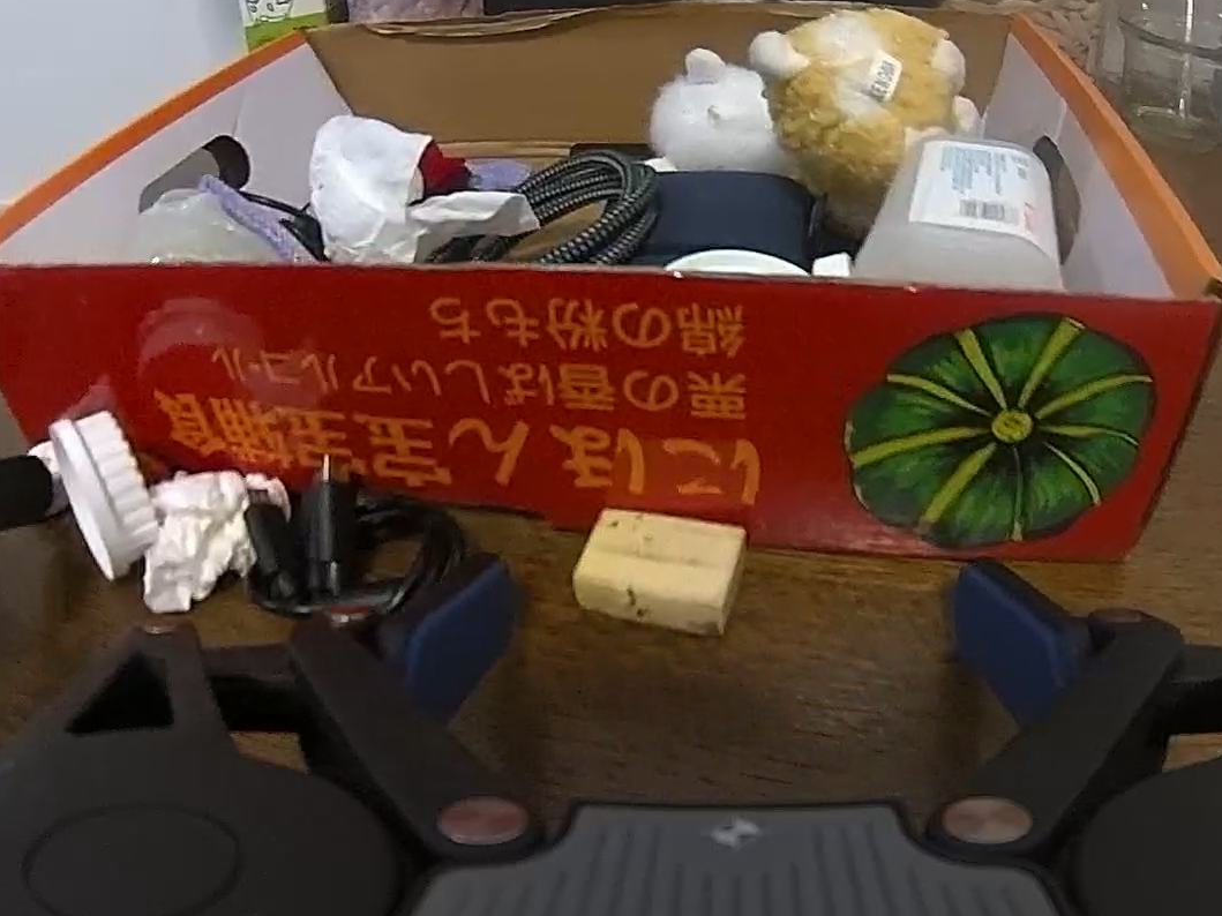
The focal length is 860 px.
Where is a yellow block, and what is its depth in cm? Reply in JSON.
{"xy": [657, 571], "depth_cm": 16.9}
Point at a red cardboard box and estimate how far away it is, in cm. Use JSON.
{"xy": [817, 415], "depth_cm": 16.1}
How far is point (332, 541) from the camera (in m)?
0.171
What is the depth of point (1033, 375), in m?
0.150
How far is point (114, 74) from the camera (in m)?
0.710
